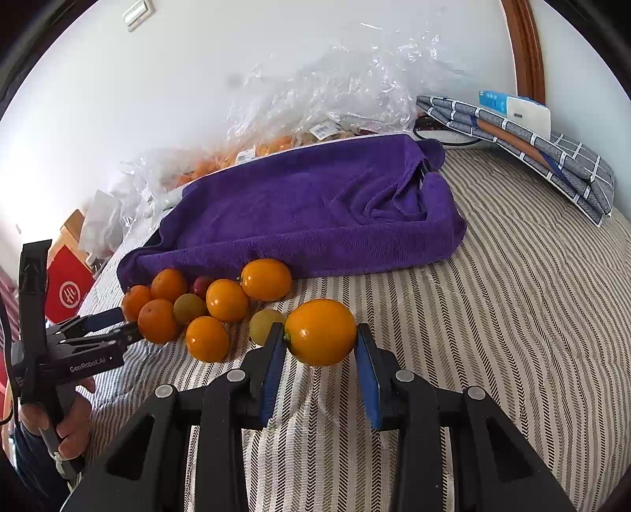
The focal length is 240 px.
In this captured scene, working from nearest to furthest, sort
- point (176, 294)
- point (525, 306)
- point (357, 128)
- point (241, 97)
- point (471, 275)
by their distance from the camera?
point (525, 306) < point (471, 275) < point (176, 294) < point (357, 128) < point (241, 97)

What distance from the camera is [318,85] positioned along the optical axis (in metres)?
0.35

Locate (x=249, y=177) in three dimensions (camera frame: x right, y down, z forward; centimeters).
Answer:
(-10.6, -13.9, 34.2)

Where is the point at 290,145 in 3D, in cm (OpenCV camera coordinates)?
(-5.2, -22.1, 39.3)

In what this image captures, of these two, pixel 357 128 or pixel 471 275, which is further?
pixel 357 128

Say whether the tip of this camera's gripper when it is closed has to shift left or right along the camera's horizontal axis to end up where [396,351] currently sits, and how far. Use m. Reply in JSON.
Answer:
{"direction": "right", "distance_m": 0.043}

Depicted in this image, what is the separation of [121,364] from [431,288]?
236mm

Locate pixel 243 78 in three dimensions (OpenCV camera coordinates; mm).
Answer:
(-157, -390, 369)

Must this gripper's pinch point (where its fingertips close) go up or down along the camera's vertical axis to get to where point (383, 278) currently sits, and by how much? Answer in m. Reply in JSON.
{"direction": "up", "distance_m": 0.030}

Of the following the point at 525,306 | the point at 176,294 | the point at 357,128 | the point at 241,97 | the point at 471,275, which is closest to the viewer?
the point at 525,306

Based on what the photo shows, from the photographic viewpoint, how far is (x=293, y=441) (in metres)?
0.10

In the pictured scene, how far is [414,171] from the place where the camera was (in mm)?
208

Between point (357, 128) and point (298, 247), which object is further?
point (357, 128)

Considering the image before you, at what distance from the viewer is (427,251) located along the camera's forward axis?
5.88 inches

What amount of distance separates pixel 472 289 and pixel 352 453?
0.12 meters

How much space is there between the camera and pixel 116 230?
0.49m

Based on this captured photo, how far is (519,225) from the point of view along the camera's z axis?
0.526ft

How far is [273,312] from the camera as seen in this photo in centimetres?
14.8

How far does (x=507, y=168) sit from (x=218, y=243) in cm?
35.5

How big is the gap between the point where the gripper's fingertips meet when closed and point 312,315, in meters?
0.03

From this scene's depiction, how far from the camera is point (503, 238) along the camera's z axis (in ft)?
0.52

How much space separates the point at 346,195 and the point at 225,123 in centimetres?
38.4

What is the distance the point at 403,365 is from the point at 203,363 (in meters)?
0.14

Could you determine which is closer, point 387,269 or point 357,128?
point 387,269

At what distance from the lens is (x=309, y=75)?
34.9 centimetres

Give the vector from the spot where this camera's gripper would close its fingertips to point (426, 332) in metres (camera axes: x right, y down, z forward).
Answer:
(0.062, 0.001, 0.001)

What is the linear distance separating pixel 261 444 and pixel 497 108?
0.50 meters
